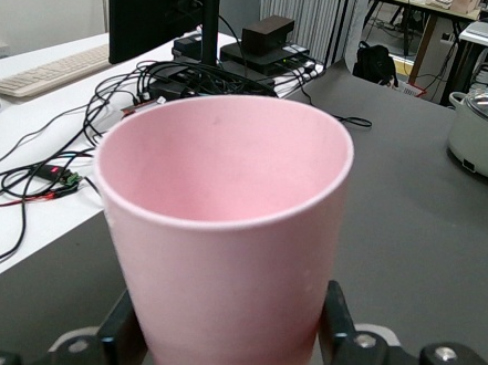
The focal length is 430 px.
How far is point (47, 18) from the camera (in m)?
2.332
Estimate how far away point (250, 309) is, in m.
0.100
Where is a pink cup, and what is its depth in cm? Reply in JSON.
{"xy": [222, 187], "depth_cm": 15.4}
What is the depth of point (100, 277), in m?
0.605
